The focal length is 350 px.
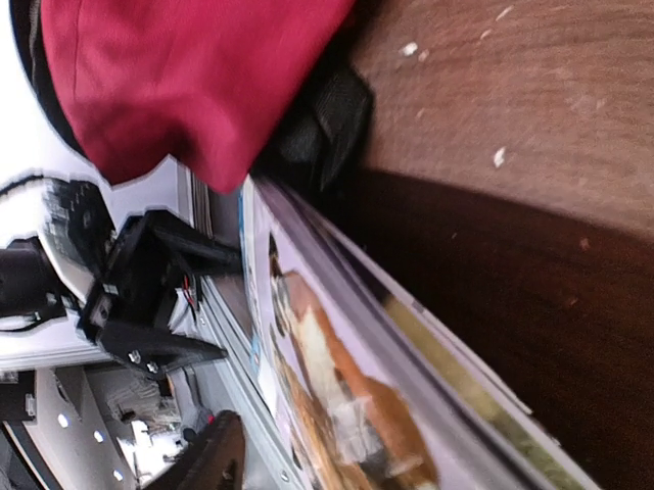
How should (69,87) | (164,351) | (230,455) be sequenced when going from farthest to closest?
(164,351) → (69,87) → (230,455)

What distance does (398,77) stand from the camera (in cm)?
9.6

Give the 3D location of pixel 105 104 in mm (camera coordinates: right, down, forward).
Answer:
(-96, -59, 117)

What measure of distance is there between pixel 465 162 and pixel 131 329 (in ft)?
0.654

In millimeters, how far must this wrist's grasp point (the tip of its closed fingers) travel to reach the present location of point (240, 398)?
270

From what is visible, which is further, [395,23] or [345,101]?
[345,101]

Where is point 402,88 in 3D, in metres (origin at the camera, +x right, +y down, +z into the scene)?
(0.021, -0.046, 0.095)

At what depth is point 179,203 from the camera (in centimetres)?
65.1

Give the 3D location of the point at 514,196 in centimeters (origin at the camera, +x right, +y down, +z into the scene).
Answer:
(4.0, -1.0, 6.9)

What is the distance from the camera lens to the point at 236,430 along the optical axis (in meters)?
0.089

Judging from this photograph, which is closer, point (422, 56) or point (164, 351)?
point (422, 56)

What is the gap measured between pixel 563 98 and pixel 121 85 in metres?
0.139

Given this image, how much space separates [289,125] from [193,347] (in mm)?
136

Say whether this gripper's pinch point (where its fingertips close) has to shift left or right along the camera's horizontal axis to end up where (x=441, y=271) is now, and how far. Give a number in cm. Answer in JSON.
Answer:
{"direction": "right", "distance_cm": 2.8}

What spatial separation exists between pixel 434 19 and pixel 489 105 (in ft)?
0.105

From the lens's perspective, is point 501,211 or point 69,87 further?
point 69,87

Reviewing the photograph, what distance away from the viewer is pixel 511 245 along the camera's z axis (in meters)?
0.071

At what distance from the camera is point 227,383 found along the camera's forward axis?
373mm

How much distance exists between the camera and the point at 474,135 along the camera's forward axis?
0.250 ft

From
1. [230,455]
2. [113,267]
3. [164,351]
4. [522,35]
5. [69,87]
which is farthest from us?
[113,267]

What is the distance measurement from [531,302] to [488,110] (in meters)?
0.045

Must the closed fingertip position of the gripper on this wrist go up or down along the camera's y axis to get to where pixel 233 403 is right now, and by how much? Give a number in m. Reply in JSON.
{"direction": "down", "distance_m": 0.136}

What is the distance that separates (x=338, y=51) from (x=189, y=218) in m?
0.450

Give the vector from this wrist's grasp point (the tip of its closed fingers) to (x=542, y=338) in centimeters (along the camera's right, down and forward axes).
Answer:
(4.5, -3.3, -2.7)

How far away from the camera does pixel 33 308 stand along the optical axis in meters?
0.185

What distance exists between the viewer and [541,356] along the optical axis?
0.214 feet

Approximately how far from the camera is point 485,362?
0.079m
